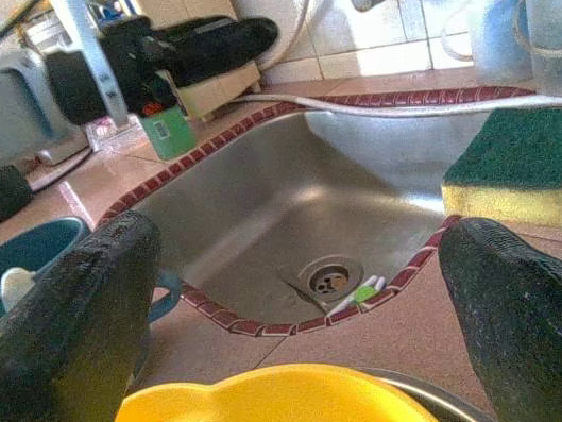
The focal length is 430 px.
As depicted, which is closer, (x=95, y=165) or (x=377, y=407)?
(x=377, y=407)

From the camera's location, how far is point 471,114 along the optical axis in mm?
398

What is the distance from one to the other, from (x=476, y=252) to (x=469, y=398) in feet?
0.38

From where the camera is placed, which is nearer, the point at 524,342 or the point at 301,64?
the point at 524,342

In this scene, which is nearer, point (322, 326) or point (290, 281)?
point (322, 326)

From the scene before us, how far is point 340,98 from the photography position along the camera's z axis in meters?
0.56

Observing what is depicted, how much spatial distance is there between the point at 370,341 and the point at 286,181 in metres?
0.45

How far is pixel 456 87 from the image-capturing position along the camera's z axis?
0.44m

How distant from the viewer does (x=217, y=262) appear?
1.959ft

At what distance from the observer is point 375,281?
474 mm

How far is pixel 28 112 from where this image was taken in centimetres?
23.2

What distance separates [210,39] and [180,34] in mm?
18

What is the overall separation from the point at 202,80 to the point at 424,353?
0.19 m

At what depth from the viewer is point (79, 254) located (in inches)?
2.80

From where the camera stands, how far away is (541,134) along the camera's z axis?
0.880 ft

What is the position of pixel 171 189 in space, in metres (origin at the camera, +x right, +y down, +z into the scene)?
(-0.145, -0.028, 0.563)

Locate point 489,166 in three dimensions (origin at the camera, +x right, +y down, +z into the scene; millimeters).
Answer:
(127, -27, 264)
